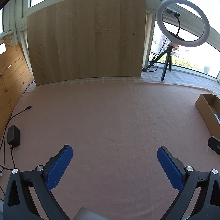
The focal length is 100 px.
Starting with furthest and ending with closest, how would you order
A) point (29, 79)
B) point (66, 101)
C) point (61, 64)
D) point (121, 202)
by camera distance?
1. point (29, 79)
2. point (61, 64)
3. point (66, 101)
4. point (121, 202)

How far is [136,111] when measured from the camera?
1.077 ft

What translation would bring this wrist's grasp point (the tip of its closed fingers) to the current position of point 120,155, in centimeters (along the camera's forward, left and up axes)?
(10.8, -1.7, -6.9)

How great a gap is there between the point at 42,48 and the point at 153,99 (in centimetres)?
54.0

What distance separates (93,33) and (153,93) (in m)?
0.350

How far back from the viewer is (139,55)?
409 millimetres

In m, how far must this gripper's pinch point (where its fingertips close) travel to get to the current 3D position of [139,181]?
0.148

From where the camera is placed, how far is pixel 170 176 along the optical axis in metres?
0.065

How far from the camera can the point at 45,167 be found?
0.064m

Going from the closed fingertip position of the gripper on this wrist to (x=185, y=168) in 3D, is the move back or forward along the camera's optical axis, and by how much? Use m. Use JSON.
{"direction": "back", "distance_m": 0.073}

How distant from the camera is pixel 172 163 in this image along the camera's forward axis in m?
0.067

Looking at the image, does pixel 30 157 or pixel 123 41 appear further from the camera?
pixel 123 41

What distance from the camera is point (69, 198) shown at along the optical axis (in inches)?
6.29

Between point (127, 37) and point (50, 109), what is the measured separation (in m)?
0.419

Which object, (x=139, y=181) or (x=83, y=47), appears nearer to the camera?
(x=139, y=181)

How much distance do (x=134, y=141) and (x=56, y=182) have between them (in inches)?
8.87

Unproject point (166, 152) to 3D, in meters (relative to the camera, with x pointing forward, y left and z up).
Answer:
(0.081, -0.052, -0.039)

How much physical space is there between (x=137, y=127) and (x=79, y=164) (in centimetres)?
18.7

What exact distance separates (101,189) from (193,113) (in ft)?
1.369

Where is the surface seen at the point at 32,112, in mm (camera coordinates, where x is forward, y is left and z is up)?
(332, 306, -4)

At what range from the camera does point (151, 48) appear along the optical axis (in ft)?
1.571

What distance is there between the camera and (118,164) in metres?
0.221

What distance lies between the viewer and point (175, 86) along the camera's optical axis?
1.426 feet

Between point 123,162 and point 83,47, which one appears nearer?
point 123,162

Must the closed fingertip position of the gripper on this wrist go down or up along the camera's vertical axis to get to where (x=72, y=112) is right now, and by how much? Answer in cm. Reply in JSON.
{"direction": "up", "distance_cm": 3.3}

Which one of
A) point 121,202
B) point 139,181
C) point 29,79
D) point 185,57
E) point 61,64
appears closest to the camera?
point 121,202

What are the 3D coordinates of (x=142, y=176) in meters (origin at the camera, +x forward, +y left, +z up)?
(0.197, -0.073, -0.154)
